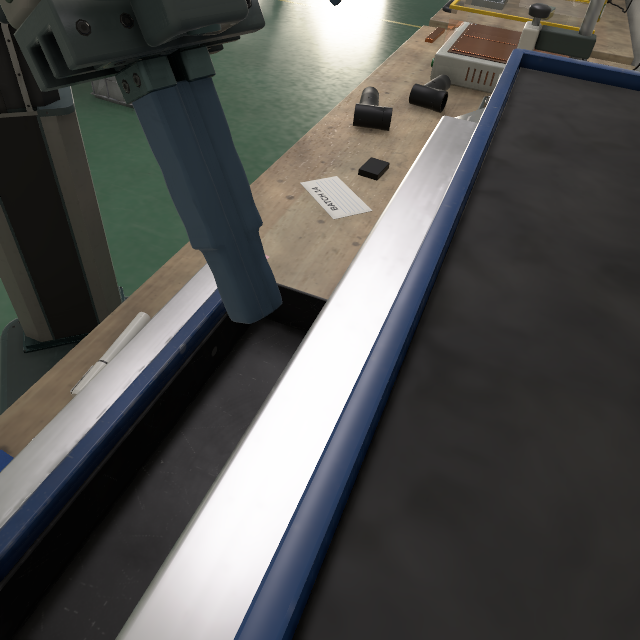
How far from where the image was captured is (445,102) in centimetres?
124.1

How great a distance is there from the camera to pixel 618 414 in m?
0.151

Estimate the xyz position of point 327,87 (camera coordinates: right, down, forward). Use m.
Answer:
(0.055, -1.701, 3.795)

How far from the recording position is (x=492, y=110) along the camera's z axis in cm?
29.1

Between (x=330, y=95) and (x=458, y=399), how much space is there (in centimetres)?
388.8

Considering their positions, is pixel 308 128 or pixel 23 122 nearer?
pixel 23 122

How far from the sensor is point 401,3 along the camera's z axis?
19.364 ft

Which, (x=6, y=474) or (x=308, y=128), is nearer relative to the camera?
(x=6, y=474)

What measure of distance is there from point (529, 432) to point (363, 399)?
0.049 meters

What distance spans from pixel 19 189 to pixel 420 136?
887mm

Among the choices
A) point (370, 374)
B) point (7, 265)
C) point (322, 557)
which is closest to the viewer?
point (322, 557)

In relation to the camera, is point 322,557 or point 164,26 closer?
point 322,557

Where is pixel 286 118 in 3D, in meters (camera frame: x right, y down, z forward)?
(-0.215, -1.296, 3.336)

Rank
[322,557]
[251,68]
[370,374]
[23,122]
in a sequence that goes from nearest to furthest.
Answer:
[322,557]
[370,374]
[23,122]
[251,68]

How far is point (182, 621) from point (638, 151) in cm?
31.6

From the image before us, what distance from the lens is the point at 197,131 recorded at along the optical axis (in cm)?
20.1

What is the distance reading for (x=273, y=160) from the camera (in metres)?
2.906

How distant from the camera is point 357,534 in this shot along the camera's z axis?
119mm

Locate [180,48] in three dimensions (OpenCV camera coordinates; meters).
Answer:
(-0.051, -0.100, 0.191)

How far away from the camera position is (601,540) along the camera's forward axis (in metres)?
0.123

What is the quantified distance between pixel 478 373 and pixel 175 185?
13.6 cm

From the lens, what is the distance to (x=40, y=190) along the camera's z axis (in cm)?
116.0

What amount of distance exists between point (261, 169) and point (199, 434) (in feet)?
8.227
